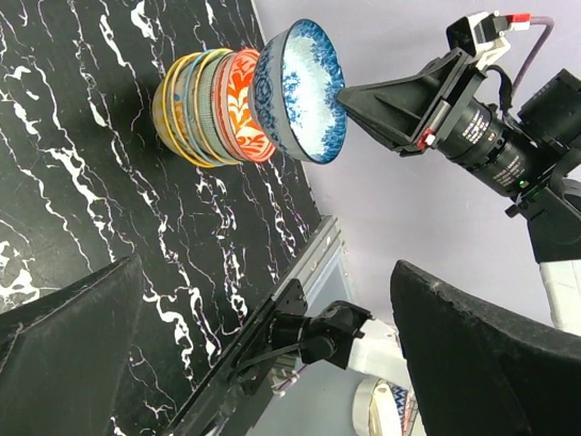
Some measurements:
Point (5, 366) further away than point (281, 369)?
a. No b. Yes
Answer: a
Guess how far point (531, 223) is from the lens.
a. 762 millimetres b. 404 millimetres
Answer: b
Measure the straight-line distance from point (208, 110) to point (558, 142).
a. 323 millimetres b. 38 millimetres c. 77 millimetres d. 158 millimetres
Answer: a
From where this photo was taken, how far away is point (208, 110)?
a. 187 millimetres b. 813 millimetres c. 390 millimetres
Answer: c
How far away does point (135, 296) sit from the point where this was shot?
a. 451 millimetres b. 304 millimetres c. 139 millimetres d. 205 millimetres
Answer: c
